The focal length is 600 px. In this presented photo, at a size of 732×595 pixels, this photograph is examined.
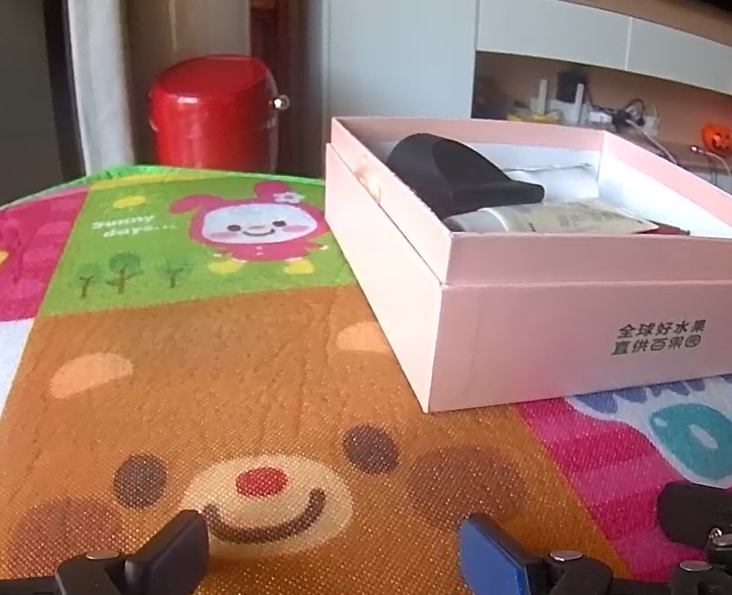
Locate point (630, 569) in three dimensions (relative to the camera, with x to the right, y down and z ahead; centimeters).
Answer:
(8.0, 7.7, 14.9)

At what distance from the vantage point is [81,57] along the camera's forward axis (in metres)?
0.981

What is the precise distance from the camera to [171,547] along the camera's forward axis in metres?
0.110

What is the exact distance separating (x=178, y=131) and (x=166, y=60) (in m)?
0.360

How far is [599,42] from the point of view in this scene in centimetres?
175.1

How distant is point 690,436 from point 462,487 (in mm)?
103

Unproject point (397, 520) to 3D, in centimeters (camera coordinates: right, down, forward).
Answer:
(1.0, 6.5, 16.5)

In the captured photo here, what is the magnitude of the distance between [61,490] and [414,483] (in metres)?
0.115

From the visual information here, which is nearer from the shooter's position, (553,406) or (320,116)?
(553,406)

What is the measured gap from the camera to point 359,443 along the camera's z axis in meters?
0.195

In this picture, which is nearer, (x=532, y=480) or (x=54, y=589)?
(x=54, y=589)

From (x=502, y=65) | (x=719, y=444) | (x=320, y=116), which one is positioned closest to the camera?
(x=719, y=444)

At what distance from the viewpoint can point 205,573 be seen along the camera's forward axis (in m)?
0.132

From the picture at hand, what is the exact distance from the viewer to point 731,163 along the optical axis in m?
2.241

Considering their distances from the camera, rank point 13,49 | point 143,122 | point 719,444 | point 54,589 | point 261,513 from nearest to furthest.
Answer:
point 54,589
point 261,513
point 719,444
point 13,49
point 143,122

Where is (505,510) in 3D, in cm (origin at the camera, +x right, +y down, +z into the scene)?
(4.4, 6.4, 17.0)

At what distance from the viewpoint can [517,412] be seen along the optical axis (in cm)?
21.4

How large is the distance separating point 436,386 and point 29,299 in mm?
216

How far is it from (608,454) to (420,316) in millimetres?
84

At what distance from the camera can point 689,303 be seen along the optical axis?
21.5 centimetres

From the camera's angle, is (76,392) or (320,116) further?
(320,116)

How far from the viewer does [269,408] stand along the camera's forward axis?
209 mm

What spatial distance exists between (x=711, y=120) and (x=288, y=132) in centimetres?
188.8
